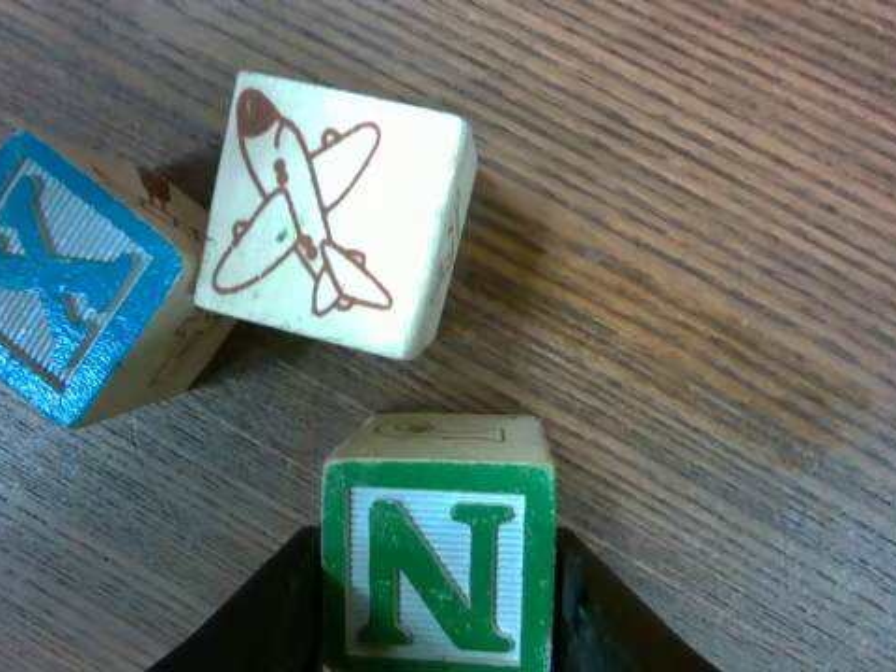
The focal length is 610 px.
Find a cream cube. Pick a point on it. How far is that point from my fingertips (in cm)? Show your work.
Where the fingertips would meet: at (435, 556), depth ≈ 9.5 cm
Cream cube: at (344, 165), depth ≈ 7.3 cm
Forward = object depth - fingertip depth = 7.3 - 9.5 = -2.2 cm
Right of the fingertips ≈ -1.1 cm
Down from the fingertips ≈ -5.5 cm
Distance = √(forward² + right² + down²) = √((-2.2)² + (-1.1)² + (-5.5)²) = 6.0 cm
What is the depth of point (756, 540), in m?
0.10
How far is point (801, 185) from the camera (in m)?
0.10
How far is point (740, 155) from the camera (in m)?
0.10
